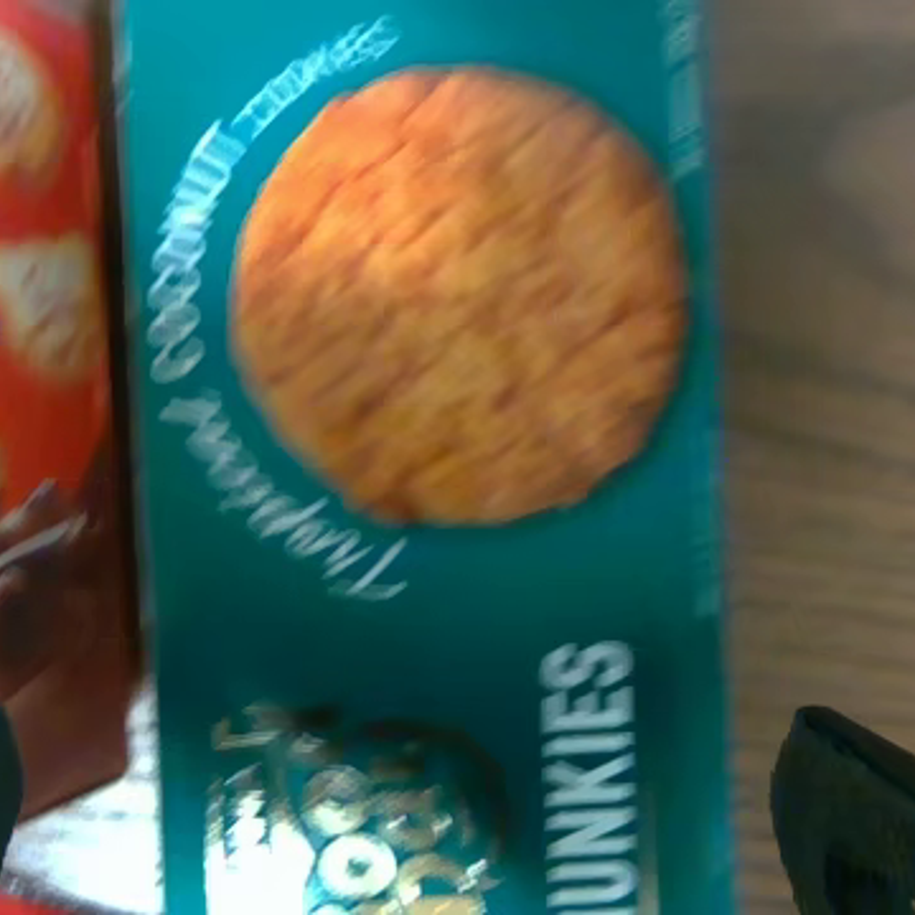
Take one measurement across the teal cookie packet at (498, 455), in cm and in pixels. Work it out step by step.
Actual size ≈ 7.7 cm
Opposite edges: (137, 464), (717, 450)
Size in the image = √((717 − 137)² + (464 − 450)²) = 580 px
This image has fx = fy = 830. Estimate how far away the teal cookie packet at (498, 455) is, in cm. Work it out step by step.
Distance = focal length × actual size / size in the image = 830 × 7.7 / 580 = 11.0 cm
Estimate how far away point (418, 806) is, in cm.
10.8
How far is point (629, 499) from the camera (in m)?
0.110
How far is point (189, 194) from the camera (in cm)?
10.8
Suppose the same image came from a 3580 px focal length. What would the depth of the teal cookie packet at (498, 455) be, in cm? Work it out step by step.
Distance = focal length × actual size / size in the image = 3580 × 7.7 / 580 = 47.5 cm
